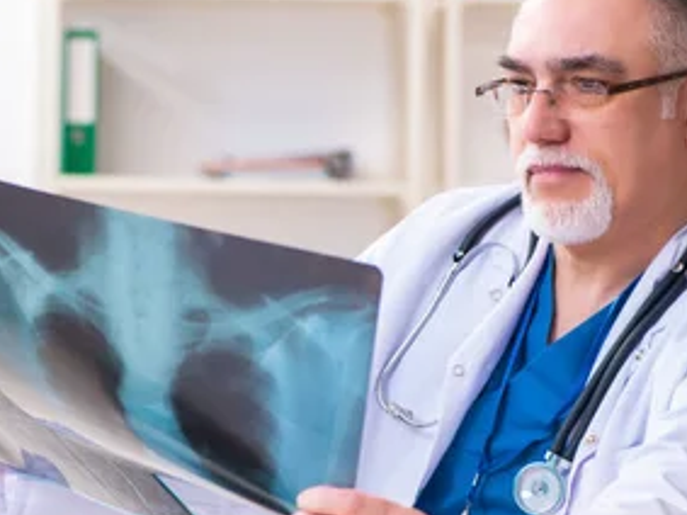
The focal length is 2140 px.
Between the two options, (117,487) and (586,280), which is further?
(586,280)

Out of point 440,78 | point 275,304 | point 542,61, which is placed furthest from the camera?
point 440,78

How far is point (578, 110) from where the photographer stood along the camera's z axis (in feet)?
6.12

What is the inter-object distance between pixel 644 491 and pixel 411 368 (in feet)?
1.58

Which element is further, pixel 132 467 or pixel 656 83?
pixel 656 83

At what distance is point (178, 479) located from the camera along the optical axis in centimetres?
143

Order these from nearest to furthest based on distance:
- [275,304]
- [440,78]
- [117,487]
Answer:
[275,304]
[117,487]
[440,78]

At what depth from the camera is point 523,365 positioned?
6.30ft

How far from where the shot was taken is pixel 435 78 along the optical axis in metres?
4.63

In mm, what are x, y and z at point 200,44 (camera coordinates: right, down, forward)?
(-307, -457, 4599)

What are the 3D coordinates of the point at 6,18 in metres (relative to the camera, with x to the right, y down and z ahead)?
(-0.72, -0.51, 4.54)

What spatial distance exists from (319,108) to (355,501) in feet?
11.2

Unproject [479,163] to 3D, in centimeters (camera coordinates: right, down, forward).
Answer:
(30, -20, 472)

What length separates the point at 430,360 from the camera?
6.40 ft

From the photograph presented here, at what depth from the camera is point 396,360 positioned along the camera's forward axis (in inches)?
77.3

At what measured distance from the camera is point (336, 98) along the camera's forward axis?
15.2 ft

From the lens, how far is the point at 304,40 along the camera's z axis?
15.2 ft

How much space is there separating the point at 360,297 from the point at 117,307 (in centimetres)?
15

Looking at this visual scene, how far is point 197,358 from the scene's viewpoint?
4.26 ft

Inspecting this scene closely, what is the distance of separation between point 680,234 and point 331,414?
0.65 m

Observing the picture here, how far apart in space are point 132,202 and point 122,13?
0.41m

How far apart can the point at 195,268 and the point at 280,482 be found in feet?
0.49

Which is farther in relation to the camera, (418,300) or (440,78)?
(440,78)
